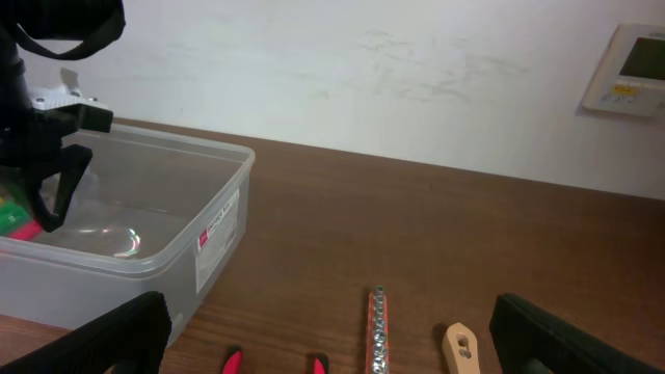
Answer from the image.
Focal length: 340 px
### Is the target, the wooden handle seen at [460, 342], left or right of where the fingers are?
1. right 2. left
1. right

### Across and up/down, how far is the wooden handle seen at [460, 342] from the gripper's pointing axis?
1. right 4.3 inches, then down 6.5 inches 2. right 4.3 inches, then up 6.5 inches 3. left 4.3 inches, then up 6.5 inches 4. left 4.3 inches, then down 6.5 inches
1. right 4.3 inches, then down 6.5 inches

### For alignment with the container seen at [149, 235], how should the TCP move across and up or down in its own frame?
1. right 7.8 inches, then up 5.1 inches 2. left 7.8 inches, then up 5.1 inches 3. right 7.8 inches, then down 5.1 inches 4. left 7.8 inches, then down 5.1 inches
4. left 7.8 inches, then down 5.1 inches

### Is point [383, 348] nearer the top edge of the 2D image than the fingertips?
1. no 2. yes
1. no

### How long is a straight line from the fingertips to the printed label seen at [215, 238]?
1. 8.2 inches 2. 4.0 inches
1. 8.2 inches

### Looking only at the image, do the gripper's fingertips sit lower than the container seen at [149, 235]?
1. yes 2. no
1. yes

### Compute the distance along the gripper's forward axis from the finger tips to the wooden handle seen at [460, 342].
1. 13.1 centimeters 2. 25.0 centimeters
1. 13.1 centimeters

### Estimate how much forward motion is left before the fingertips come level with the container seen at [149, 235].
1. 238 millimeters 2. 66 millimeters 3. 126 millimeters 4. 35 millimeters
1. 238 millimeters

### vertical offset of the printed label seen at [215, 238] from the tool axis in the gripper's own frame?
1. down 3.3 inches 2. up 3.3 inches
1. down 3.3 inches

